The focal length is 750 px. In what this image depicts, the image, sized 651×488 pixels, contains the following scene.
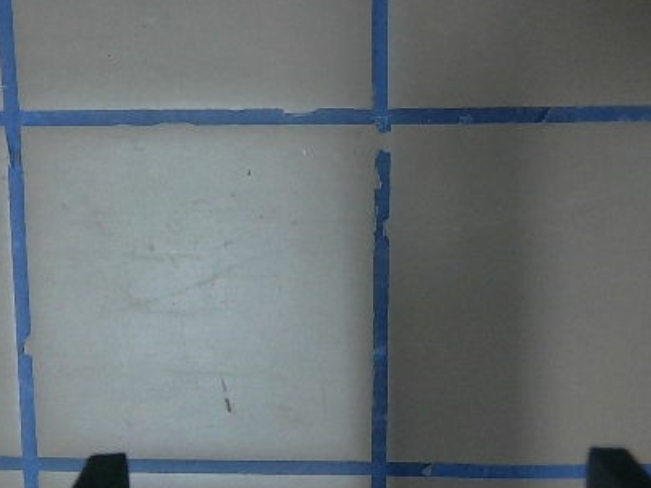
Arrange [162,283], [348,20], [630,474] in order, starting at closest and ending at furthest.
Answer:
[630,474]
[348,20]
[162,283]

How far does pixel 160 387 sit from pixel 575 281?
0.281m

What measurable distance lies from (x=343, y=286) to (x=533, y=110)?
0.538 ft

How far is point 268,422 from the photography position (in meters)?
0.511

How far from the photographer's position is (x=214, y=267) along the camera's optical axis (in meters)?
0.489

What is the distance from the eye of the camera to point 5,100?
0.467 meters

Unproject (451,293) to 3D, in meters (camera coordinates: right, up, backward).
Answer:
(0.082, -0.032, -0.493)

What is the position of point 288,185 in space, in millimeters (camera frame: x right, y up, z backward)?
(-24, 38, -478)

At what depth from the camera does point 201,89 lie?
46.6 cm

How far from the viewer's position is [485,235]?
19.13 inches

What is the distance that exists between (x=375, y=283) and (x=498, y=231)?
0.085m

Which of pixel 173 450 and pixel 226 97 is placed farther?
pixel 173 450

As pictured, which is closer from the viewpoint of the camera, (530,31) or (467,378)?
(530,31)

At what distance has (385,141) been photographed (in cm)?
47.3

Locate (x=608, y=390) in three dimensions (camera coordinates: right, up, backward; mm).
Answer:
(185, -96, -507)

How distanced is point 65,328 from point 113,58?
181 millimetres

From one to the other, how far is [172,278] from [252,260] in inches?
2.15

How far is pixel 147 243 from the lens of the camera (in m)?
0.486

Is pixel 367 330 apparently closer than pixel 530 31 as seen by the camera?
No

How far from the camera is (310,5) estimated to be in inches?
17.94

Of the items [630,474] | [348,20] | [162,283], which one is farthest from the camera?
[162,283]

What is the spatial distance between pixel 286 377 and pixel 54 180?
200 mm

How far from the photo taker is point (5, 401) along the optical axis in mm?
508
